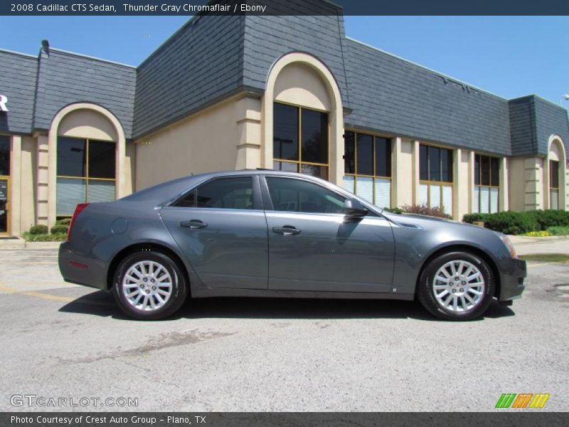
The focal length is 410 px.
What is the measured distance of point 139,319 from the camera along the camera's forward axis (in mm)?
4355

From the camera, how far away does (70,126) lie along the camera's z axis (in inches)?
617

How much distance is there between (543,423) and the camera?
2.39m

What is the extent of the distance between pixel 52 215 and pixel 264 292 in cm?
1376

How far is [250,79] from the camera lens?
33.4 ft

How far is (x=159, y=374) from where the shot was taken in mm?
3010

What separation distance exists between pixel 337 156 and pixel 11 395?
1039 centimetres

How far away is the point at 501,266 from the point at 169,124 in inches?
474

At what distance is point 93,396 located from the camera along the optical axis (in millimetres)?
2686

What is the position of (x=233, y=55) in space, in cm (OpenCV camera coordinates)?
(-132, -411, 1068)

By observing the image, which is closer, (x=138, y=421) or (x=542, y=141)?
(x=138, y=421)

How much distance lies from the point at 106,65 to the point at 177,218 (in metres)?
15.1

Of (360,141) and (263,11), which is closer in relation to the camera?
(263,11)

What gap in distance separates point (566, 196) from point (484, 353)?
83.5 ft

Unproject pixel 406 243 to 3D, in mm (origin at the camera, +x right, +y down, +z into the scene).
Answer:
(1282, 310, 4320)

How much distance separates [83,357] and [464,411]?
2.87 metres

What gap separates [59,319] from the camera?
14.7 feet

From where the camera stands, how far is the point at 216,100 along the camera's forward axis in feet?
37.1

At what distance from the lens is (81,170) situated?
633 inches

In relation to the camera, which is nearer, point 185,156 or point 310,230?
point 310,230

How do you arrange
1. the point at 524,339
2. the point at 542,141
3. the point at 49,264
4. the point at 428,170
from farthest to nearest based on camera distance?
the point at 542,141 > the point at 428,170 > the point at 49,264 > the point at 524,339

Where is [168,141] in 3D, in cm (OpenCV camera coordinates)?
(-411, -254, 1462)

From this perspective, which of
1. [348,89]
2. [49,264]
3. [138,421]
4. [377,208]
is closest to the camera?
[138,421]
